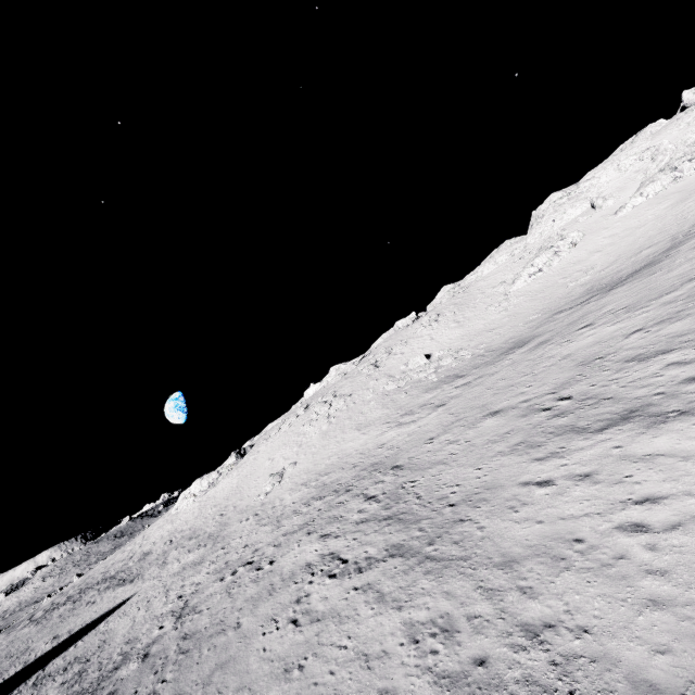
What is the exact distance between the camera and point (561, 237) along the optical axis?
1909 inches

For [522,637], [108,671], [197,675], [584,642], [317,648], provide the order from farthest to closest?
[108,671] → [197,675] → [317,648] → [522,637] → [584,642]

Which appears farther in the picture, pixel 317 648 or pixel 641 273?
pixel 641 273

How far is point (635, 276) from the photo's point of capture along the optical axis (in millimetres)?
28406

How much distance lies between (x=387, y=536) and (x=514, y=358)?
18965mm

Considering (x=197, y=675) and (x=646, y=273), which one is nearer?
(x=197, y=675)

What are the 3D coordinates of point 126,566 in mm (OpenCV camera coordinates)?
(-25656, 25404, 40344)

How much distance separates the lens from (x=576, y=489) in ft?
36.3

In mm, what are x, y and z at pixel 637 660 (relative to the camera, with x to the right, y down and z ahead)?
(5267, 5681, 6301)

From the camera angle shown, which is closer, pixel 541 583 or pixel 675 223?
pixel 541 583

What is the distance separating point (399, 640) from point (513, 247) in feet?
223

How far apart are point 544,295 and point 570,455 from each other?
111 ft

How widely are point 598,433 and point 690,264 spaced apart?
57.8 feet

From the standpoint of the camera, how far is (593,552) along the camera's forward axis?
8766 millimetres

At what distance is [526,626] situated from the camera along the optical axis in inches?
314

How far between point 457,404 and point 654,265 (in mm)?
19904

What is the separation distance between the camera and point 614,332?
19.9 m

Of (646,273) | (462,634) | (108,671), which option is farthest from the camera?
(646,273)

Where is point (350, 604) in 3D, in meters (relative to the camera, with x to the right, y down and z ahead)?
(0.09, 8.78, 11.88)

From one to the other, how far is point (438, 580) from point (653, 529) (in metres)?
5.85

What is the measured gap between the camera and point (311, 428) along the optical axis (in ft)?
147

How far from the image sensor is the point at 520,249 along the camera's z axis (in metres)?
60.7

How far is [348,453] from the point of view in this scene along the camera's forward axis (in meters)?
32.3
